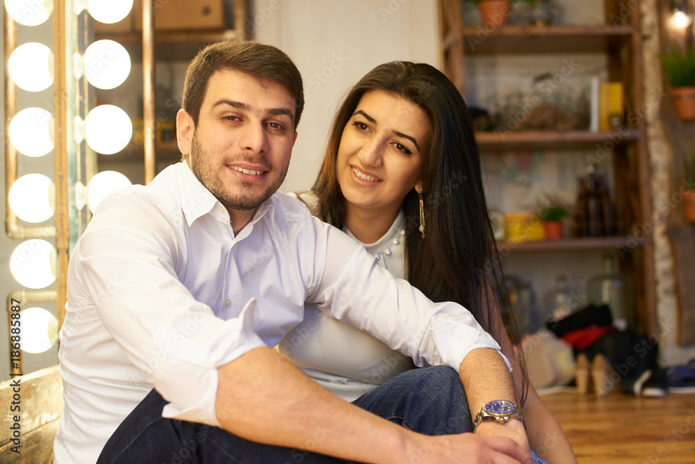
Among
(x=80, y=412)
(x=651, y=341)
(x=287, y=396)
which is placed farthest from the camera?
(x=651, y=341)

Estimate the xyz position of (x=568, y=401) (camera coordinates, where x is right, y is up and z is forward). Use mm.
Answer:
(940, -723, 2512)

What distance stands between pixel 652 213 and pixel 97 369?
2.84 metres

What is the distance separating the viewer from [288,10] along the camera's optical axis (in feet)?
10.4

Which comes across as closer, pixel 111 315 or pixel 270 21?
pixel 111 315

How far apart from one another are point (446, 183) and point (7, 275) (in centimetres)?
109

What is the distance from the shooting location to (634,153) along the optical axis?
2996 mm

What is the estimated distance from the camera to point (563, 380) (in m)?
2.72

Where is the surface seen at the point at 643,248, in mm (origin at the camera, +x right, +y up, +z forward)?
(1483, -84, 2955)

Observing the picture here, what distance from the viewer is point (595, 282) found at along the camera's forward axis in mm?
3125

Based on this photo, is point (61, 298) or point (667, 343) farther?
point (667, 343)

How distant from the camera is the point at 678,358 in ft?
10.0

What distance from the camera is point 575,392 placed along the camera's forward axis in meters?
2.67

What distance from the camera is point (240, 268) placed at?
123 cm

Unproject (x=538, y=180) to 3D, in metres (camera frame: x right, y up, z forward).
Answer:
(1.06, 0.29, 3.27)

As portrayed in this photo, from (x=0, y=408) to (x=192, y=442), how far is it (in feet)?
2.03

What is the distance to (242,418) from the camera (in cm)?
83

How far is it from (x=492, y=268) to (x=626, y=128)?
186 centimetres

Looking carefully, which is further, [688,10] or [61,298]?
[688,10]

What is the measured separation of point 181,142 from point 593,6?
2789mm

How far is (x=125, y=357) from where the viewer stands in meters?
1.04

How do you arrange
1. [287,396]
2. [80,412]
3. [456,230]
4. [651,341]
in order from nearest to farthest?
[287,396], [80,412], [456,230], [651,341]

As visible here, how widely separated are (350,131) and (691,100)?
2.21 meters
